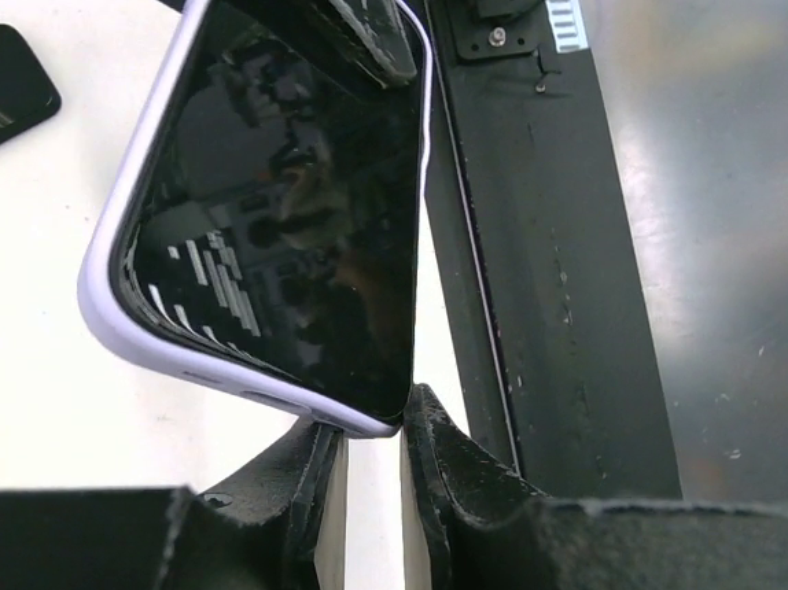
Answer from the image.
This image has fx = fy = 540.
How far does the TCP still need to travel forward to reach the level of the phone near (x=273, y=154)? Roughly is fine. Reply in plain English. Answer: 0.03 m forward.
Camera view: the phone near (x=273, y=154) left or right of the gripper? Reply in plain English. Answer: Hmm, left.
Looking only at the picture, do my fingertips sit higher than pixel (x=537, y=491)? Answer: Yes.
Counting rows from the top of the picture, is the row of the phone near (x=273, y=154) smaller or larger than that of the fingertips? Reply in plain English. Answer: The row number is smaller for the phone near (x=273, y=154).
